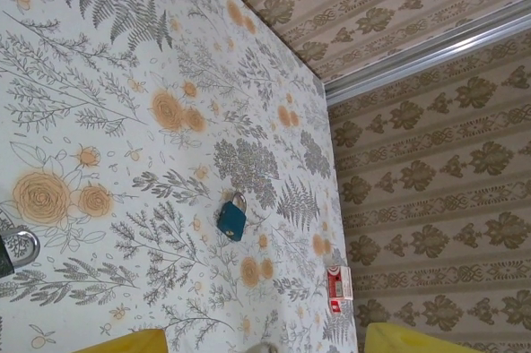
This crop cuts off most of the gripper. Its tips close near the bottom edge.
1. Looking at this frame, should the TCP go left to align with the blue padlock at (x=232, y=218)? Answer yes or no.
yes
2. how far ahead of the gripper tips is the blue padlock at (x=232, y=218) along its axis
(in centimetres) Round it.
31 centimetres
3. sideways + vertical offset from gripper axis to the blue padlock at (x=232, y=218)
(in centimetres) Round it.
4 centimetres left, then 12 centimetres down
